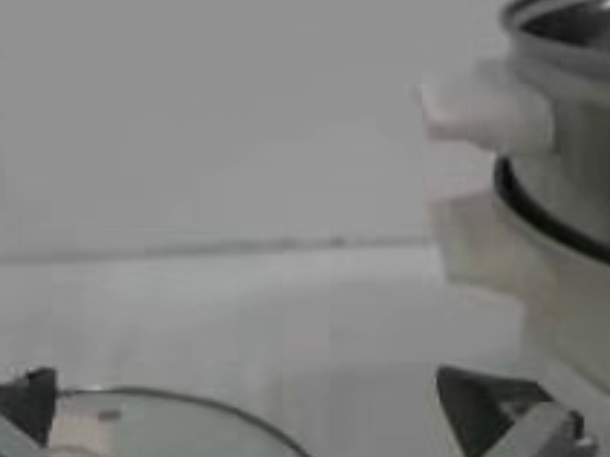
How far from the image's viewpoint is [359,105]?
0.719 metres

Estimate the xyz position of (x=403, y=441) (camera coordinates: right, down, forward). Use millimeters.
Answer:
(49, 110, 513)

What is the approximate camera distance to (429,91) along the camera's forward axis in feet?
1.296

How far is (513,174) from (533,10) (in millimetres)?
88

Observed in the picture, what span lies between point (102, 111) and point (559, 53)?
1.469 feet

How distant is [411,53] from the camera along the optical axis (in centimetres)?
70.6

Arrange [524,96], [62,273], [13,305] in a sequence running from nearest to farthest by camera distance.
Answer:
[524,96] < [13,305] < [62,273]

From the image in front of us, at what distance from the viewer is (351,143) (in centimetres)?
72.9

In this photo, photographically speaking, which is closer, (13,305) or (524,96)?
(524,96)

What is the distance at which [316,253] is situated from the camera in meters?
0.744

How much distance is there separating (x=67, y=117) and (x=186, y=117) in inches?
3.62

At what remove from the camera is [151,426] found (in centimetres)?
51.6

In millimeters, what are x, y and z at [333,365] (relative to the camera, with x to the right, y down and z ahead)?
(15, 81, 584)

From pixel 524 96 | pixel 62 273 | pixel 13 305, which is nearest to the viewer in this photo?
pixel 524 96

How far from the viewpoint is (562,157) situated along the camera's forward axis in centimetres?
35.5

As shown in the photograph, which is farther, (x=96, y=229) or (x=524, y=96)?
(x=96, y=229)

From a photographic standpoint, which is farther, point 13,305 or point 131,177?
point 131,177

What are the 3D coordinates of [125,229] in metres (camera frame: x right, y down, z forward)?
(-0.144, 0.001, 0.748)

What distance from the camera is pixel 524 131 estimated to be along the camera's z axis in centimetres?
35.9

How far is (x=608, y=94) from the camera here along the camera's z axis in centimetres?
32.3

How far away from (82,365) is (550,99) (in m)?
0.359

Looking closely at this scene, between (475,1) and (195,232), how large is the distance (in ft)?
0.901

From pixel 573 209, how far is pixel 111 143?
447 millimetres
